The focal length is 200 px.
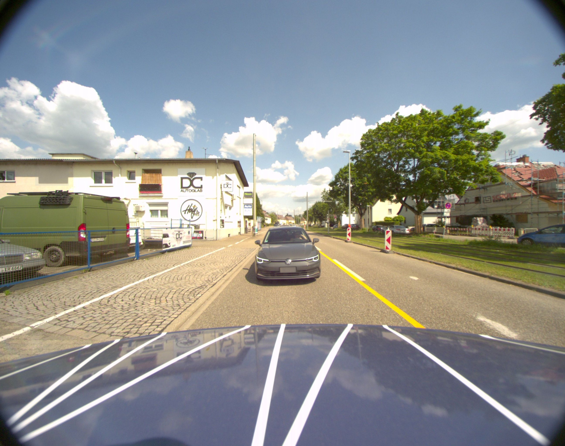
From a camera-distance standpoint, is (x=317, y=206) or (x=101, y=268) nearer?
(x=101, y=268)

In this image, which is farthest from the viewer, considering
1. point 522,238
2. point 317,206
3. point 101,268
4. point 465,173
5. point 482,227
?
point 317,206

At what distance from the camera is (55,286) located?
17.1ft

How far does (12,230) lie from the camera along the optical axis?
262 inches

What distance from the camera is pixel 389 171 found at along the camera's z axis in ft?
74.8

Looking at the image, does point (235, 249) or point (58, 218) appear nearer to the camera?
point (58, 218)

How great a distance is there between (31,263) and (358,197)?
1495 inches

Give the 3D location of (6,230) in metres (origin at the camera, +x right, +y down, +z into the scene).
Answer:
(-9.31, 0.19, 6.66)

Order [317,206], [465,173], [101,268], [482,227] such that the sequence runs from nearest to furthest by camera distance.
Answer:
[101,268], [465,173], [482,227], [317,206]

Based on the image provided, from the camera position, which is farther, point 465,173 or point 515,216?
point 515,216

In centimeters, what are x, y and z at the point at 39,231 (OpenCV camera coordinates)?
(-814, 20, 661)

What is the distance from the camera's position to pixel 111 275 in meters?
6.27

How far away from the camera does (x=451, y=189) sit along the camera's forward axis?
2310 cm

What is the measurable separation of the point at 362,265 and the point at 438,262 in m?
3.14

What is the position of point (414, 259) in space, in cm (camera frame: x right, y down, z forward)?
(568, 150, 860)

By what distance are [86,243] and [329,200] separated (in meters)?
50.9

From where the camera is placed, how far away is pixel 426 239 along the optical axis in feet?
62.7

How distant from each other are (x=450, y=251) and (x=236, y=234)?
773 inches

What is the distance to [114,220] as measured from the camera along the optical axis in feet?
26.2

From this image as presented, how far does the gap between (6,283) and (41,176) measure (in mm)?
21778

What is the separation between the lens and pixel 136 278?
5.88 metres

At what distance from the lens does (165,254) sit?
400 inches

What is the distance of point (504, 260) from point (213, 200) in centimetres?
1895
